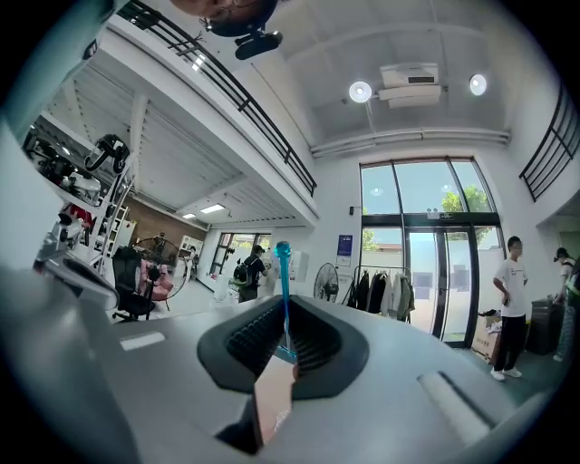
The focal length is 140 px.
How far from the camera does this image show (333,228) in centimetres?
301.8

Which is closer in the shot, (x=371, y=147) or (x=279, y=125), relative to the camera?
(x=279, y=125)

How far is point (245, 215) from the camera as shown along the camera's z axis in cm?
416.9

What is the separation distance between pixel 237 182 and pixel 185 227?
4794 mm

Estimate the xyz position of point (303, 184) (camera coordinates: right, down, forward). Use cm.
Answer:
(32.1, -111.5, 325.4)

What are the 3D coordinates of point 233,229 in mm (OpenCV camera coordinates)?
(-2218, 7, 5088)

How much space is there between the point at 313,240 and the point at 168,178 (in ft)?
13.401

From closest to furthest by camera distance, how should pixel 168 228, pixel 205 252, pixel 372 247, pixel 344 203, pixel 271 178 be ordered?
1. pixel 271 178
2. pixel 372 247
3. pixel 344 203
4. pixel 168 228
5. pixel 205 252

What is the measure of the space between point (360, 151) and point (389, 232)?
8.023ft

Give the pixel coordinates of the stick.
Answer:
[283, 291]

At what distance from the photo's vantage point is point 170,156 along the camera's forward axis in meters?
1.910

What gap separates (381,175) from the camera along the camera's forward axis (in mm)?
3069

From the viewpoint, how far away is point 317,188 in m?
3.689

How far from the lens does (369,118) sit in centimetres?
264.6

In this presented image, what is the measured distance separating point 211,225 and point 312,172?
502.9 centimetres

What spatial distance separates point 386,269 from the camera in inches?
87.42

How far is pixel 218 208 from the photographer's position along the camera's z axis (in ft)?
9.970

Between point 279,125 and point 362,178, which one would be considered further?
point 362,178
